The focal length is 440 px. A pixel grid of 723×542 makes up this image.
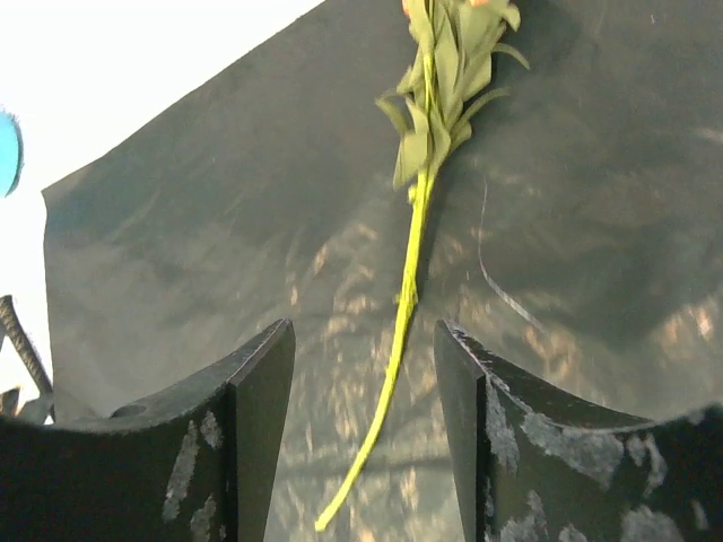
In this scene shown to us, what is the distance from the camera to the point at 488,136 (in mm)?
215

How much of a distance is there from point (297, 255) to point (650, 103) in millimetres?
194

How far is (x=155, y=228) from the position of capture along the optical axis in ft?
1.123

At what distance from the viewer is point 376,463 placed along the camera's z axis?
24.6 cm

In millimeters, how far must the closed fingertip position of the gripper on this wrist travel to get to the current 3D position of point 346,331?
108

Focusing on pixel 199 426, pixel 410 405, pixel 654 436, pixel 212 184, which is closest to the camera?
pixel 654 436

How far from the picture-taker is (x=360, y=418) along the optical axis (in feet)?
0.824

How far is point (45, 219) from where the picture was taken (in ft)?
1.406

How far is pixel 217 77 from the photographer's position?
31.0cm

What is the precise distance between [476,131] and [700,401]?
152 millimetres

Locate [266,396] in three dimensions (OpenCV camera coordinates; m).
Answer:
(-0.025, 0.030, 0.109)

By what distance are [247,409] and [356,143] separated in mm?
192

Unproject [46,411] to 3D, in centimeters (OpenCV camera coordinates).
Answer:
(-30.4, 12.9, 41.6)

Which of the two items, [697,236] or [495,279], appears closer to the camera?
[697,236]

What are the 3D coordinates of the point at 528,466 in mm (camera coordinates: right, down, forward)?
(24, 28, 64)

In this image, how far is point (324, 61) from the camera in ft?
0.869

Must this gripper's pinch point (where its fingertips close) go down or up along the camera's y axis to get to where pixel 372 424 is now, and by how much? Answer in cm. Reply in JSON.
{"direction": "down", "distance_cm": 6.4}

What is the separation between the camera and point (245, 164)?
296 mm

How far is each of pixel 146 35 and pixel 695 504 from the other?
0.431 m

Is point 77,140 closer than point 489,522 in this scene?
No

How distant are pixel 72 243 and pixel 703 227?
1.473 feet

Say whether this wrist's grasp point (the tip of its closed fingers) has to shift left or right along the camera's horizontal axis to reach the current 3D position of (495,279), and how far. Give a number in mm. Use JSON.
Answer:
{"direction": "right", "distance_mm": 64}

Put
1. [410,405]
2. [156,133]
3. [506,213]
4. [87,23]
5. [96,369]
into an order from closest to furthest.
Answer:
[506,213], [410,405], [156,133], [96,369], [87,23]

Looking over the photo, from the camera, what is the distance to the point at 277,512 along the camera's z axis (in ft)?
0.925

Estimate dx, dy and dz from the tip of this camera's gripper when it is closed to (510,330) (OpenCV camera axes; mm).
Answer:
(70, 7, 61)

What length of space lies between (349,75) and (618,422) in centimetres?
24.1

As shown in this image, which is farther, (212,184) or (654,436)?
(212,184)
